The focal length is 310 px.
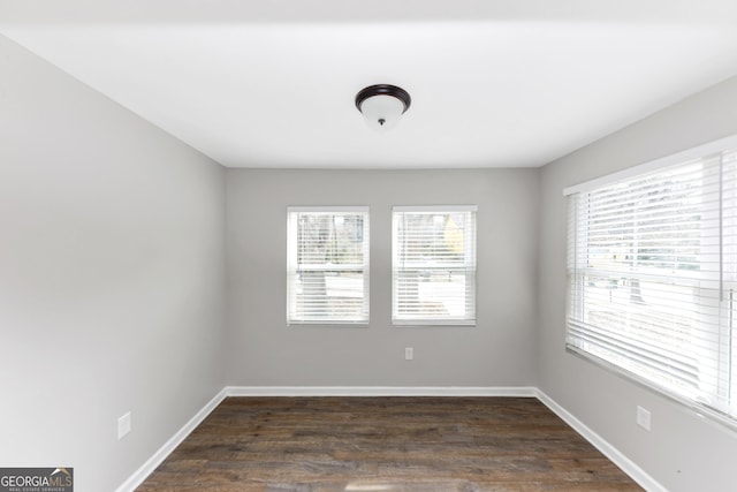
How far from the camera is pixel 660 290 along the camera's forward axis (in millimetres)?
1982

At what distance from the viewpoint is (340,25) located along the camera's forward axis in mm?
1191

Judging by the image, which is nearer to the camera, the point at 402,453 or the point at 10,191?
the point at 10,191

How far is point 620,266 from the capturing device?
2.31 meters

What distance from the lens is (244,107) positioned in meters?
1.91

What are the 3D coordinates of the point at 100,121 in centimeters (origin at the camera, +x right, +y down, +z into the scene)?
(-151, -70, 177)

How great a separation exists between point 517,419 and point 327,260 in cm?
234

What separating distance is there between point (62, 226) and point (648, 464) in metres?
3.65

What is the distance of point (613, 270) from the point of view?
2.37 m

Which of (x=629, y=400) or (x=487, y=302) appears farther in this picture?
(x=487, y=302)

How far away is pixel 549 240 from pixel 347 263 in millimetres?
2054

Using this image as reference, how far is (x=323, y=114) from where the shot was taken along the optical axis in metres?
1.98

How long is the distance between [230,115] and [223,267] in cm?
176

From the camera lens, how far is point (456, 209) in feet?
10.8

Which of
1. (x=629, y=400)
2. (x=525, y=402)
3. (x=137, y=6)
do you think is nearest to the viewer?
(x=137, y=6)

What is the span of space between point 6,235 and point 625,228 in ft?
11.5

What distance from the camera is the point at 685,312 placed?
183 cm

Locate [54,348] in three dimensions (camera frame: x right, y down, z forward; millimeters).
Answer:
(-1523, 497, 1527)

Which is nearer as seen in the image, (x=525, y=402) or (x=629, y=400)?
(x=629, y=400)

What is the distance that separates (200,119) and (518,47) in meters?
1.91

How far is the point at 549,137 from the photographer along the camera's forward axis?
2412mm

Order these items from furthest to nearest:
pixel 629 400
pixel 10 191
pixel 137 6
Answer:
pixel 629 400, pixel 10 191, pixel 137 6

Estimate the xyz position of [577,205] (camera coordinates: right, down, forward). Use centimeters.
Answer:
(182, -35, 273)
